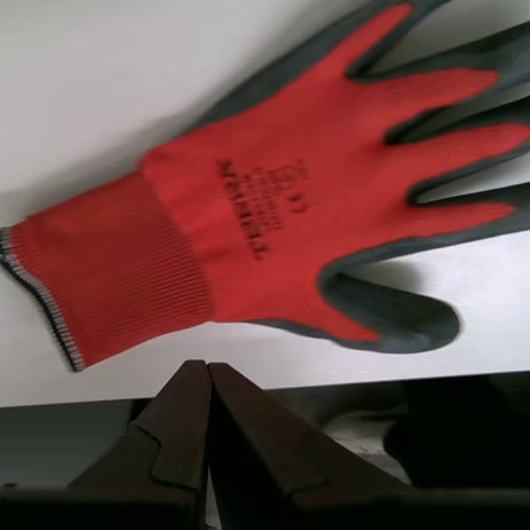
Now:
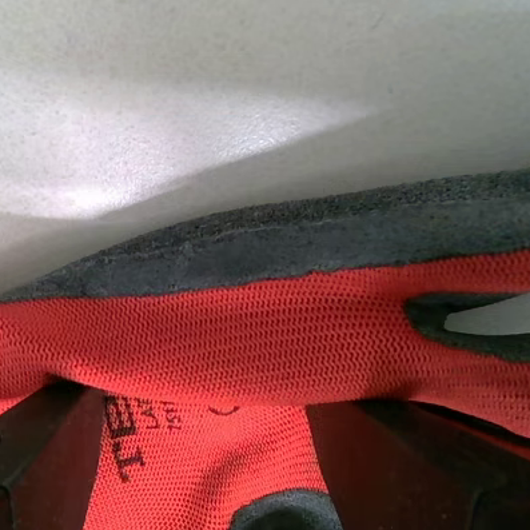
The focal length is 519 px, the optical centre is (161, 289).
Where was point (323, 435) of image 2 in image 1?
on the gripper
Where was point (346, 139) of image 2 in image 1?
out of view
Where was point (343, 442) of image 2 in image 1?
on the gripper
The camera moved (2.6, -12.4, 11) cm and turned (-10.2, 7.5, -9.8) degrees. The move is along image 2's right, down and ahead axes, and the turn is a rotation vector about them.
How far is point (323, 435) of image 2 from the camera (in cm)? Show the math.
In image 1: it moves with the camera, so can't triangulate
Depth ≈ 9.5 cm
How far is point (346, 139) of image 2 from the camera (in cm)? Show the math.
In image 1: out of view, so can't triangulate
Depth ≈ 7.9 cm
